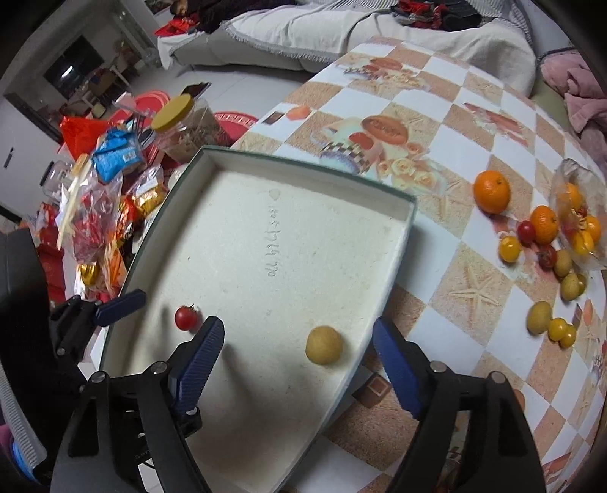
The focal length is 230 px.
[request] Depth reading at the tomato located at (187,317)? (in mm)
[reply] Somewhere near 173 mm.
[request] Depth reading at the counter located at (474,266)? (in mm)
[reply] Somewhere near 151 mm.
[request] Depth reading at the round yellowish-tan fruit located at (324,345)? (in mm)
[reply] Somewhere near 142 mm.
